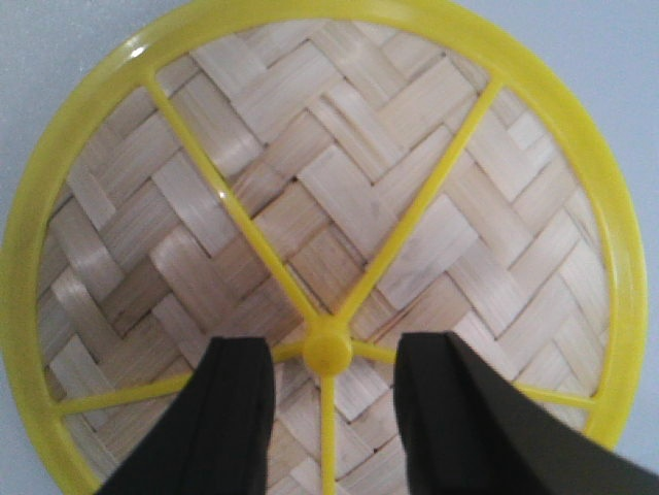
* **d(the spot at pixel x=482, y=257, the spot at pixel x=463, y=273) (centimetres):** 0.8
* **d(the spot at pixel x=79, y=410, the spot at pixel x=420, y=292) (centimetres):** 11.7
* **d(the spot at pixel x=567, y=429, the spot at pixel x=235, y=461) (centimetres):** 4.9
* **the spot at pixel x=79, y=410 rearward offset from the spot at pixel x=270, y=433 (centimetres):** 6.5
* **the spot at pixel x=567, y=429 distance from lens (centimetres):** 7.5
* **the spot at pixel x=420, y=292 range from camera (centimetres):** 15.4
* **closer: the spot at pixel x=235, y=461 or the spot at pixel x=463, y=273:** spot at pixel x=235, y=461
